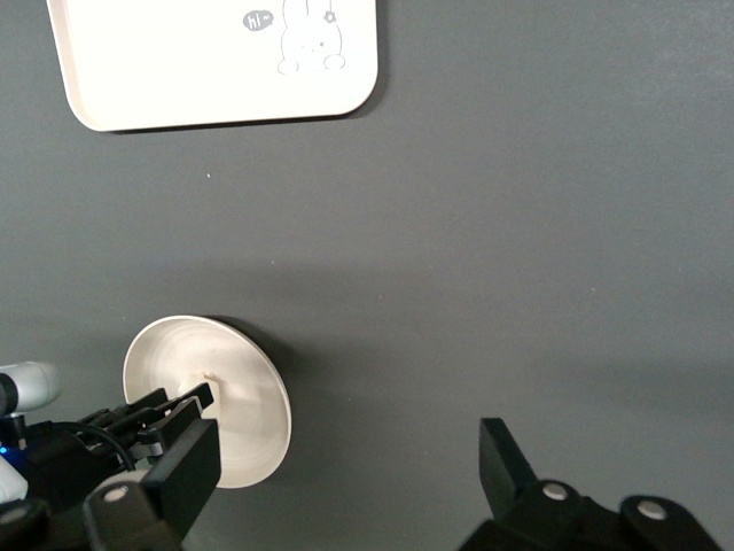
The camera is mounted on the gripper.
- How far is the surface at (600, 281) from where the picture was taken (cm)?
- 35.1 cm
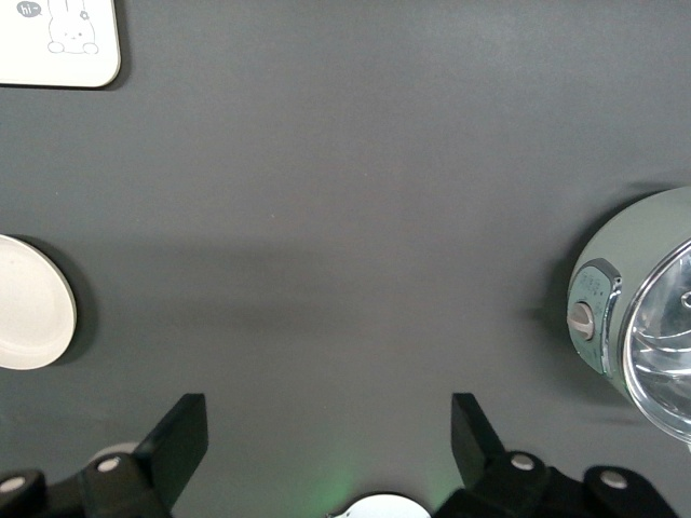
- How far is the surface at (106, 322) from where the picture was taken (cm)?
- 57.9 cm
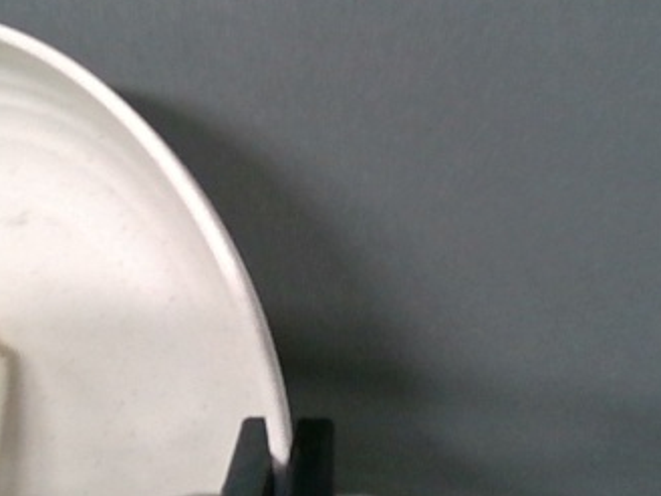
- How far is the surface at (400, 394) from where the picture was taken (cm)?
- 19.6 cm
